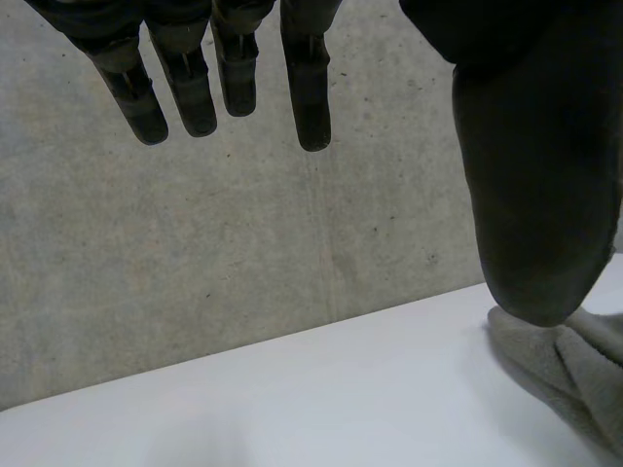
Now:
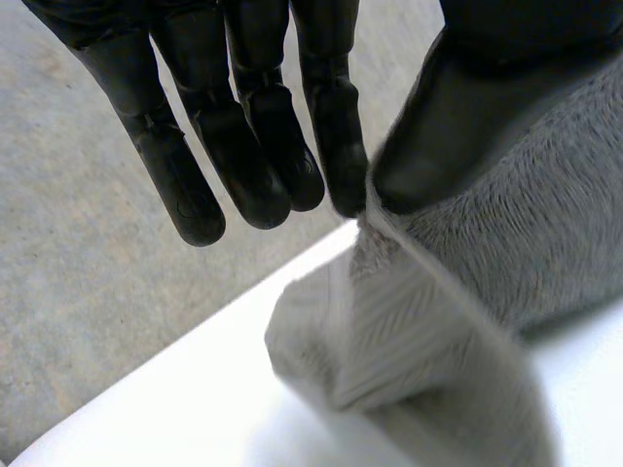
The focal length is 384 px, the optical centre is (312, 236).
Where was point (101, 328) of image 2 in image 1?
[92, 337]
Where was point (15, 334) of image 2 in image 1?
[20, 318]
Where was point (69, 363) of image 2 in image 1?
[54, 357]
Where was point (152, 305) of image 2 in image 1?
[141, 334]
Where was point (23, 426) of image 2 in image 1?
out of view
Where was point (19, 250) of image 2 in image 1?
[52, 250]
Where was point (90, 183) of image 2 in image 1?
[132, 214]
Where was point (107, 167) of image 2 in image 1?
[151, 206]
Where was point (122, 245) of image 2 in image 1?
[137, 275]
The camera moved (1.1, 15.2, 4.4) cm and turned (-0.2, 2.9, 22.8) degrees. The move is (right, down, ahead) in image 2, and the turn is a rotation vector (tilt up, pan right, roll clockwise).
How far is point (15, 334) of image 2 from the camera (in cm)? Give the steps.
Same point in image 1: (20, 318)
Lens distortion: small
With the camera's turn undone = (20, 318) rotated by (0.2, -2.9, -22.8) degrees = (46, 434)
Parallax in y = 434 - 334 = 100 px
Pixels from centre = 434 - 236 = 198 px
Depth = (focal length * move down - pixels from centre * move ahead) / parallax = (384 * 15.2 - 198 * 4.4) / 100 = (5836.8 - 871.2) / 100 = 4965.6 / 100 = 49.7 cm
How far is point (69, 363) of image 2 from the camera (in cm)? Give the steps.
Same point in image 1: (54, 357)
Lens distortion: small
With the camera's turn undone = (54, 357) rotated by (0.2, -2.9, -22.8) degrees = (96, 457)
Parallax in y = 457 - 363 = 94 px
Pixels from centre = 457 - 236 = 221 px
Depth = (focal length * move down - pixels from centre * move ahead) / parallax = (384 * 15.2 - 221 * 4.4) / 94 = (5836.8 - 972.4) / 94 = 4864.4 / 94 = 51.7 cm
